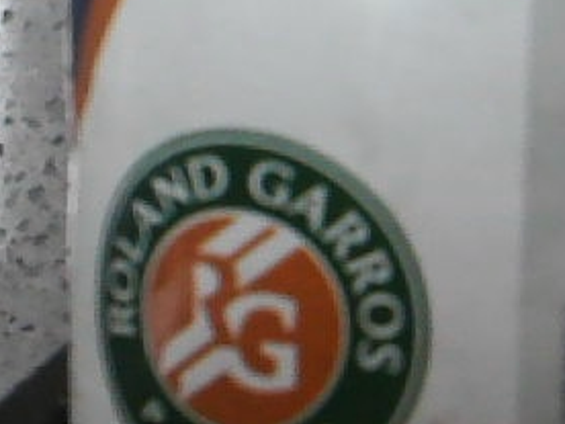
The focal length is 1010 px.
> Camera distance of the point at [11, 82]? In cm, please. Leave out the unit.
16
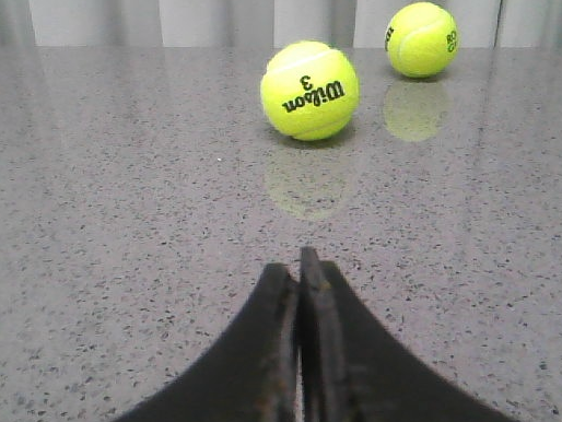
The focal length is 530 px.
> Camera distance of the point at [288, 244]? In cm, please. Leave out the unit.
28
